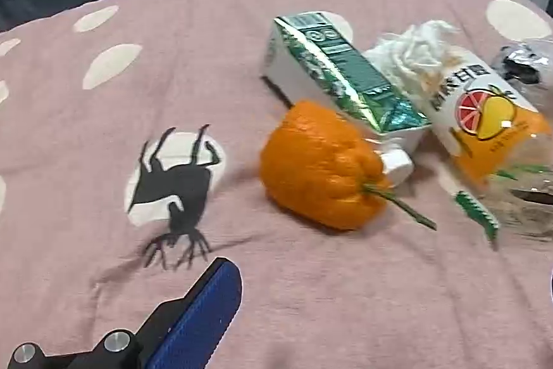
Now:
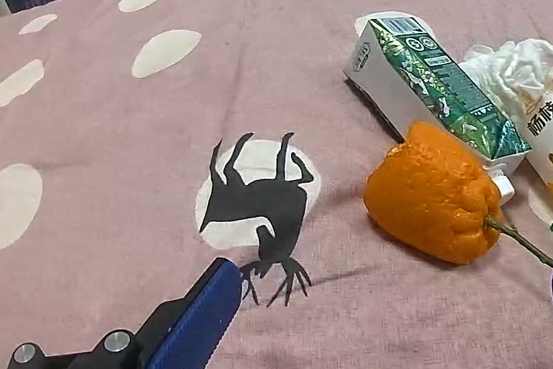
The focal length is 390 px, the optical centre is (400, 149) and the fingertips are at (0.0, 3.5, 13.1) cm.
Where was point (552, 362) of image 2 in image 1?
[436, 323]
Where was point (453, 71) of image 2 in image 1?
[352, 57]
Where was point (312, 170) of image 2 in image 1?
[221, 155]
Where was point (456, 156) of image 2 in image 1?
[333, 128]
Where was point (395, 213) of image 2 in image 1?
[279, 184]
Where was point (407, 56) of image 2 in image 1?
[306, 47]
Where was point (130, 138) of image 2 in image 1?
[77, 142]
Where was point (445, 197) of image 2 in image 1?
[319, 164]
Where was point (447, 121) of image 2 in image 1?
[341, 102]
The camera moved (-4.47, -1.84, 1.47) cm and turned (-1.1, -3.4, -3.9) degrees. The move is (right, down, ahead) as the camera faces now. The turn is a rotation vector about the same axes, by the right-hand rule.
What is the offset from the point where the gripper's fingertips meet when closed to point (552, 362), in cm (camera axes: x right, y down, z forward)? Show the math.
Same point in image 1: (436, 323)
Lens distortion: too large to triangulate
Depth ≈ 13.5 cm
Right of the camera ≈ 6.3 cm
Down from the camera ≈ 8.8 cm
From the fingertips = (right, down, depth) − fingertips = (6.3, 8.8, 13.5) − (0.0, 3.5, 13.1) = (6.3, 5.3, 0.4) cm
Would the fingertips close on that exact spot? no
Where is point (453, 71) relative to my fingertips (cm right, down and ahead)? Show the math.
Same point in image 1: (352, 57)
Lens distortion: small
Corrected for the turn = (352, 57) rotated by (1.1, 3.4, 3.9) degrees = (382, 47)
Shift in x = 382 − 453 = -71 px
Pixels from centre = 382 − 400 = -18 px
Depth = (focal length × move right − pixels from centre × move ahead) / shift = (390 × (-4.47) − (-18) × 1.47) / (-71) = (-1743.3 − (-26.46)) / (-71) = -1716.84 / (-71) = 24.2 cm
Right of the camera = (x − centre x) × depth / focal length = (453 − 400) × 24.2 / 390 = 3.3 cm
Down from the camera = (y − centre y) × depth / focal length = (71 − 149) × 24.2 / 390 = -4.8 cm
From the fingertips = (right, down, depth) − fingertips = (3.3, -4.8, 24.2) − (0.0, 3.5, 13.1) = (3.3, -8.3, 11.1) cm
Would the fingertips close on that exact spot? no
